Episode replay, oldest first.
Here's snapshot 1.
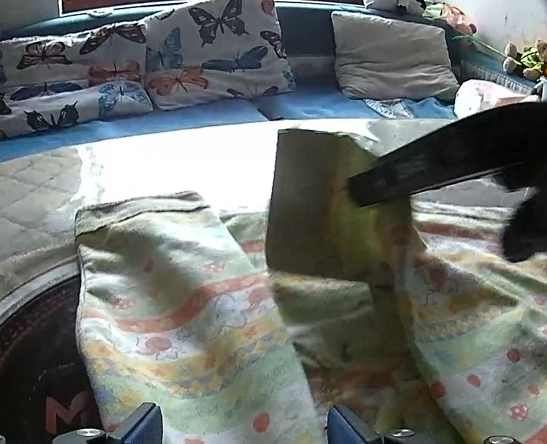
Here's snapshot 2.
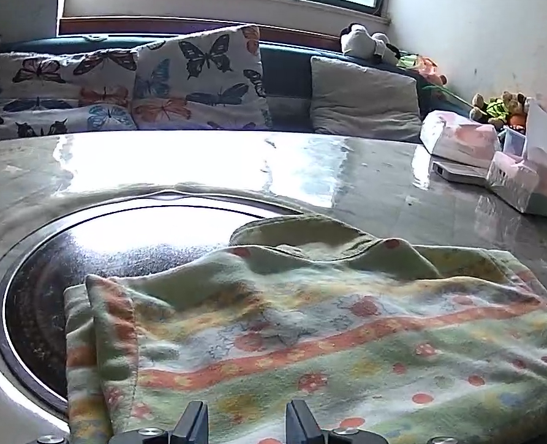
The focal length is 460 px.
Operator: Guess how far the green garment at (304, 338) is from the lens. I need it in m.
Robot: 0.21 m.
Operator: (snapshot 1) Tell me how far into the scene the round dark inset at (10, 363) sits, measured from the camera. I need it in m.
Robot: 0.21 m.
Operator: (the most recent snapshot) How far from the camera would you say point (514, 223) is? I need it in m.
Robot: 0.48 m.
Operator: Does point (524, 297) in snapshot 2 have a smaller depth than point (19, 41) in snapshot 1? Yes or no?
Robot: Yes.
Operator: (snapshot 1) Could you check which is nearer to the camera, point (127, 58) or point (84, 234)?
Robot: Point (84, 234).
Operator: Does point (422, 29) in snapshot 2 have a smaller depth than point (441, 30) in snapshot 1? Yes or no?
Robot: No.
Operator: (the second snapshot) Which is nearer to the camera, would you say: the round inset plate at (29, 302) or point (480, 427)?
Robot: Point (480, 427).
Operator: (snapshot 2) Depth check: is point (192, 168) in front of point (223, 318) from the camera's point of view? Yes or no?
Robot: No.
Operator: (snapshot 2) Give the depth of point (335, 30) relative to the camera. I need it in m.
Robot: 2.86 m.
